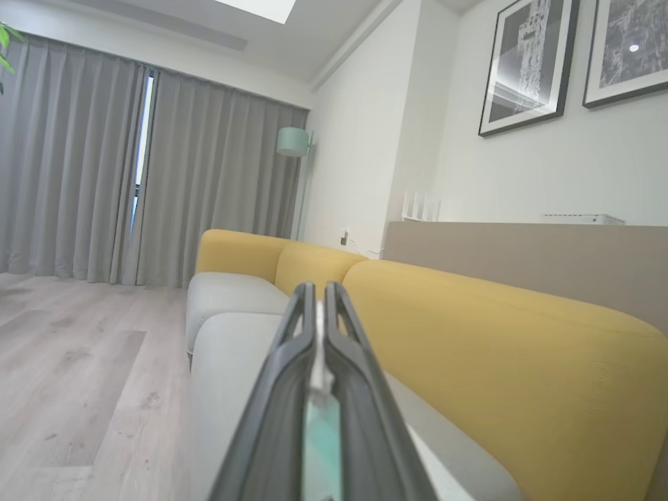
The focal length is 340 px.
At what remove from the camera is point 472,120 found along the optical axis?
1.804 meters

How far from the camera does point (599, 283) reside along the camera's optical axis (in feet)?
2.933

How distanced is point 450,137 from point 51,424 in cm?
217.2

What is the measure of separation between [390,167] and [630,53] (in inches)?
42.11

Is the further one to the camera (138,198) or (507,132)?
(138,198)

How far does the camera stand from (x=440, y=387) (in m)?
0.915

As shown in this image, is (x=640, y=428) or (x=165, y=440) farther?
(x=165, y=440)

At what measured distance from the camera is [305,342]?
3.14 inches

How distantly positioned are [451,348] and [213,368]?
65.0 cm

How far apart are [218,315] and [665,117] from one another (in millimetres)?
1649

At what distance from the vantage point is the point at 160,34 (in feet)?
9.820

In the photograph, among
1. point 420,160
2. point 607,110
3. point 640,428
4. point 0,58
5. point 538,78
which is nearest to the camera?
point 640,428

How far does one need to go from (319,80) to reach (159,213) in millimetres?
2003

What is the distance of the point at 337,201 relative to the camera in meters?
2.615

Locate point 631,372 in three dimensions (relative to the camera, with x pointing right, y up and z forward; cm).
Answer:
(54.6, -22.4, 61.9)

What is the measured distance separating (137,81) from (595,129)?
3.439 m

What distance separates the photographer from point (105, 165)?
2.954 meters

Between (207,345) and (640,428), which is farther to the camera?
(207,345)

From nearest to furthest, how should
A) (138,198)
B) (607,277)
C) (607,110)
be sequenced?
(607,277), (607,110), (138,198)

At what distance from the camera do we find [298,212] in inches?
139.82

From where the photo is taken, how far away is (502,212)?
1.540 m

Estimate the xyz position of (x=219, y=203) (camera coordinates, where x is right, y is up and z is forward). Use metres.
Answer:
(-1.148, 0.471, 3.376)

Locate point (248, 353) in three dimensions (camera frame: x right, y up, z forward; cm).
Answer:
(-25.2, -30.1, 97.1)
